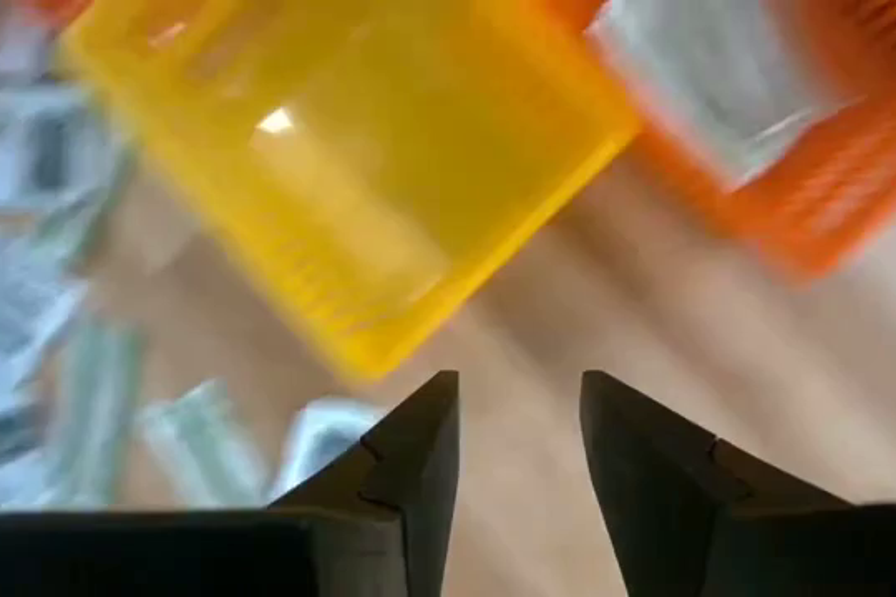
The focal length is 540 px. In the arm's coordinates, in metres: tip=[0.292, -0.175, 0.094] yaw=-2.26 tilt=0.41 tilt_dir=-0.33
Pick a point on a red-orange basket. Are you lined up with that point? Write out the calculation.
Red-orange basket: pixel (833, 150)
Going straight down, the gripper lands at: (541, 352)
Offset right in the image ≈ 0.107 m
Offset up in the image ≈ 0.075 m
Image right, in the arm's axes = (cos(yaw), sin(yaw)) = (cos(-2.26), sin(-2.26)) = (-0.636, -0.772)
Image up, in the arm's axes = (-sin(yaw), cos(yaw)) = (0.772, -0.636)
Move = offset right · image right + offset up · image up = 0.107 · (-0.636, -0.772) + 0.075 · (0.772, -0.636) = (-0.010, -0.130) m
Goal = tip + move = (0.292, -0.175) + (-0.010, -0.130) = (0.282, -0.305) m
Distance to move = √((-0.010)² + (-0.130)²) = 0.130 m
Lined up (within 0.02 m)? 0.130 ≥ 0.02, so no
